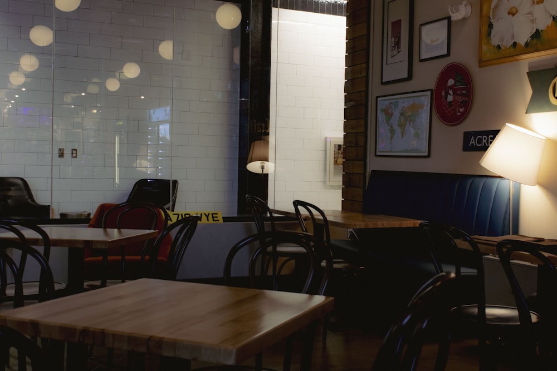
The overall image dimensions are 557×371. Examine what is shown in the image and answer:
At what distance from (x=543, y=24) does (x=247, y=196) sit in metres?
2.57

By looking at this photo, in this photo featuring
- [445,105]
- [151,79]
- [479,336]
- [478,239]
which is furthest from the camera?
[151,79]

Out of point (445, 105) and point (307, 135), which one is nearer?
point (445, 105)

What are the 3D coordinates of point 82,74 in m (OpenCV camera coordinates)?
(-1.82, -1.03, 5.36)

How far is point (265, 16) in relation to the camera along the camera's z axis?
236 inches

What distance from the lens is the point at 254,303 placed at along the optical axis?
5.72ft

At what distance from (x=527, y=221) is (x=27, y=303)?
332 centimetres

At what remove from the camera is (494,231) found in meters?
4.11

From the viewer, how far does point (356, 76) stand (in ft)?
19.6

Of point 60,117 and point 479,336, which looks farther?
point 60,117

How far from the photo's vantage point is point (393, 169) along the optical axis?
5414 millimetres

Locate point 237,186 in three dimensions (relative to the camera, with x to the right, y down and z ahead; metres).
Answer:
(-0.42, 0.01, 5.95)

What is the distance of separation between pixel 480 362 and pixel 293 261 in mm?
3356

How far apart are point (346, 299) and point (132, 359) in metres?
2.46

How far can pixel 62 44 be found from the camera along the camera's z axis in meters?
5.27

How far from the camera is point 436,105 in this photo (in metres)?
4.86

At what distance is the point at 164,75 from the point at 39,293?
336 centimetres

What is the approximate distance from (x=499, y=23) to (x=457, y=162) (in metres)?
1.09

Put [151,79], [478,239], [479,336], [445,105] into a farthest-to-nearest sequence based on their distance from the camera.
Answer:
[151,79]
[445,105]
[478,239]
[479,336]

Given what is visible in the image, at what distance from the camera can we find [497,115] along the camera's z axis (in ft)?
14.0

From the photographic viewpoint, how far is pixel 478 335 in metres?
2.70

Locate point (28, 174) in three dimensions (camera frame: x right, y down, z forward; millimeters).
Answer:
(-2229, -99, 5160)
